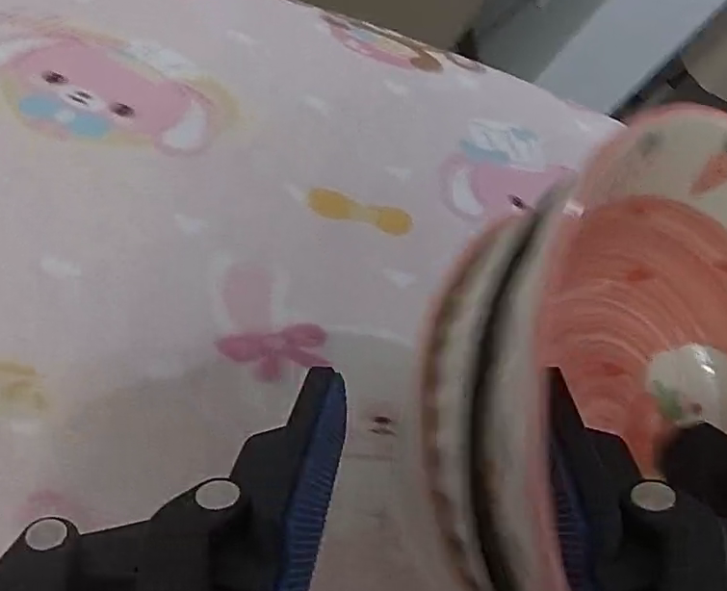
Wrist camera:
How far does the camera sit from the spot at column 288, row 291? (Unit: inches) 6.6 inches
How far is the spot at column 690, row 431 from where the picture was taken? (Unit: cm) 12.9 centimetres
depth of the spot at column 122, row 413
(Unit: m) 0.134 metres
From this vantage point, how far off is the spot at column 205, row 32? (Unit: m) 0.197 metres
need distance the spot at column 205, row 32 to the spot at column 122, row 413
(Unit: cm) 13.9 centimetres
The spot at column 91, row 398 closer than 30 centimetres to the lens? Yes
